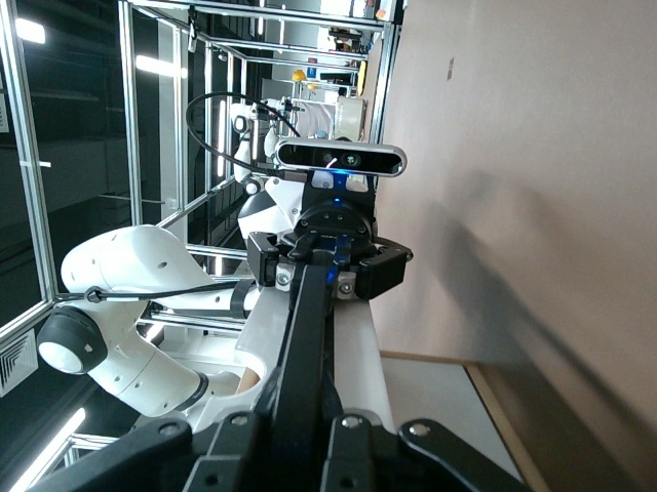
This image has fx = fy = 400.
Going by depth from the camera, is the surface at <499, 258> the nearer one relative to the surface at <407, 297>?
Yes.
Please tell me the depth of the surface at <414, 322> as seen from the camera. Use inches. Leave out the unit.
25.0
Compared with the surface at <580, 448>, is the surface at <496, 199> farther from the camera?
Yes.
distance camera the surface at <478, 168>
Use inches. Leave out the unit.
16.7
